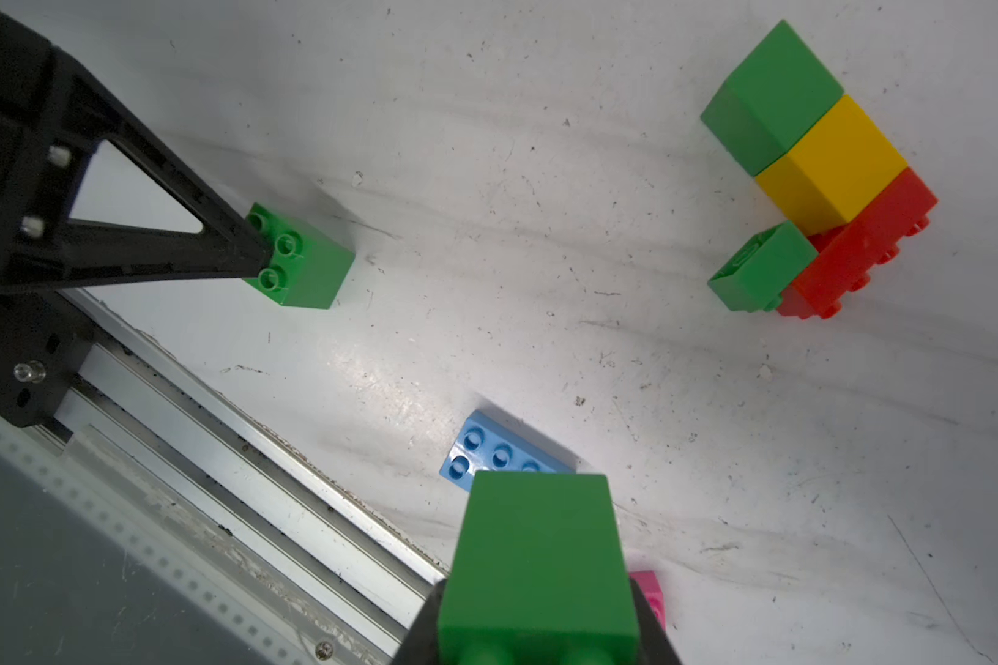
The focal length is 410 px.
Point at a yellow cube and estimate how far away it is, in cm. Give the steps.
Position in the image: (839, 166)
Edge pixels: (801, 139), (865, 207)
Span in pixels = √((865 − 801)² + (207 − 139)²) = 93 px
True span ≈ 3.8 cm
Depth = focal length × true span ÷ span in pixels = 410 × 3.8 ÷ 93 = 16.8 cm
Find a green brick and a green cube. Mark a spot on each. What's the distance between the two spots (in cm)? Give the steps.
Green brick: pixel (782, 90), depth ≈ 17.1 cm
Green cube: pixel (305, 273), depth ≈ 18.9 cm
Gap across the image ≈ 22.0 cm
Depth gap = 18.9 − 17.1 = 1.8 cm
Distance = √(gap across the image² + depth gap²) = √(22.0² + 1.8²) = 22.1 cm
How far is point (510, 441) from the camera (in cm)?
20.5
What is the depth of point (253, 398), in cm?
22.9
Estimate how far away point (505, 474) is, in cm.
9.6
